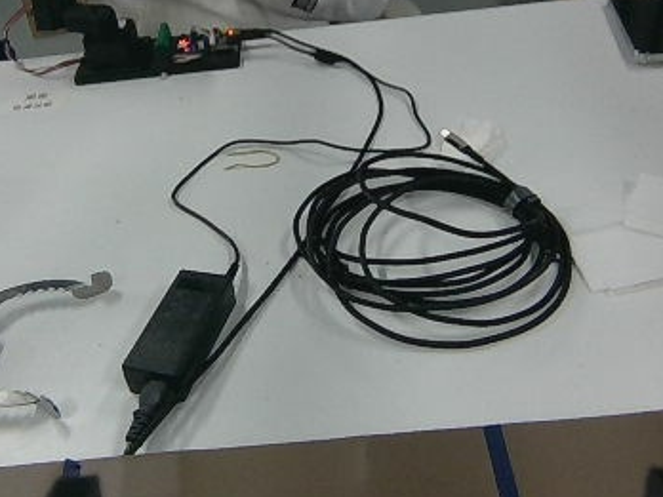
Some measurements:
Q1. Depth check: which is nearer the camera, pixel (52, 482) or the white bench at pixel (452, 393)?
A1. It's pixel (52, 482).

Q2. How much is the distance from pixel (52, 482) to the white bench at pixel (452, 393)?
A2. Roughly 10.6 inches.

Q3. what depth is pixel (368, 170) at
A3. Looks like 32.0 inches.

Q4. Estimate depth: pixel (286, 240).
A4. I'd say 30.2 inches.

Q5. Would you say pixel (225, 294) sits under 50 inches away from the camera? Answer yes or no.
A5. Yes.

Q6. Work out how far pixel (80, 210) is from the camera's viewpoint.
A6. The depth is 32.7 inches.

Q7. Is pixel (231, 35) more than 90 inches from where the picture was taken? Answer yes or no.
A7. No.

